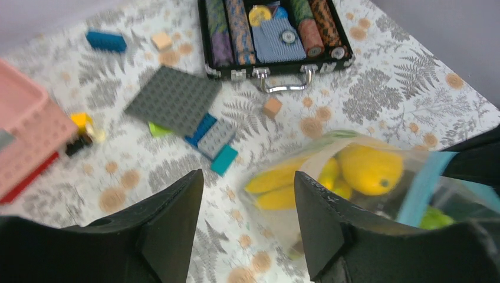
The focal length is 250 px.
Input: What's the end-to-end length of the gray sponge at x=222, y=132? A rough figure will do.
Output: 7 cm
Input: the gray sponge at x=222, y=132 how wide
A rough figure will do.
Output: 4 cm
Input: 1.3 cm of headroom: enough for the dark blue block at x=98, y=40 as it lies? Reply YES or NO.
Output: NO
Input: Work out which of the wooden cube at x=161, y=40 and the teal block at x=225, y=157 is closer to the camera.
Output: The teal block
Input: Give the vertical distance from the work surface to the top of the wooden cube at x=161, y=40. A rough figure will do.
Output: 2 cm
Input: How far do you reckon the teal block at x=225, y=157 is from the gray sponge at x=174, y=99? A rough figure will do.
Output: 14 cm
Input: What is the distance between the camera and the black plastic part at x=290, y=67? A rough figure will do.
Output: 49 cm
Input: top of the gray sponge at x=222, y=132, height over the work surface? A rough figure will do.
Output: 4 cm
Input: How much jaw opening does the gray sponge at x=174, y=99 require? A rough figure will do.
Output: 12 cm
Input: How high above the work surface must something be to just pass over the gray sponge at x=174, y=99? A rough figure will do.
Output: 4 cm
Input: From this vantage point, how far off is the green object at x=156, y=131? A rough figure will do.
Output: 43 cm
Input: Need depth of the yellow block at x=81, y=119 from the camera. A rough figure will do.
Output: 41 cm
